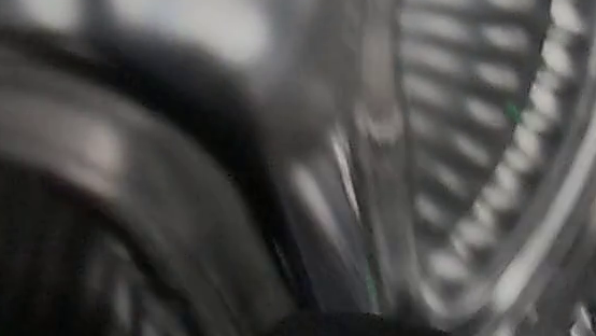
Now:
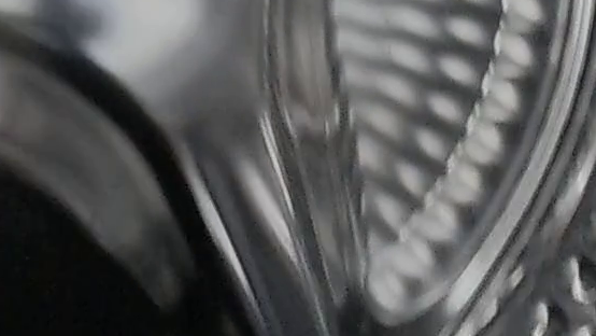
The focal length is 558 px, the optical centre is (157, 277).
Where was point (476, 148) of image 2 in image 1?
[516, 155]
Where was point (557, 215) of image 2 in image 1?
out of view
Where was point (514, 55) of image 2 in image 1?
[555, 65]
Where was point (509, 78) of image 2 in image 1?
[550, 88]
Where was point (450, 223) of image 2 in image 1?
[491, 228]
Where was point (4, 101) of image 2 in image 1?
[67, 122]
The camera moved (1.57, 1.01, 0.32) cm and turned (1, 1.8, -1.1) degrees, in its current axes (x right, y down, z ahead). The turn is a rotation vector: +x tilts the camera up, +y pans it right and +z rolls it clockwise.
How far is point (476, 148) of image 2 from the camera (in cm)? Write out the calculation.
Same point in image 1: (516, 155)
Lens distortion: too large to triangulate
Estimated depth ≈ 23.1 cm
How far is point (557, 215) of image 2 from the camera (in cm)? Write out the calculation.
Same point in image 1: out of view, so can't triangulate
Estimated depth ≈ 23.5 cm
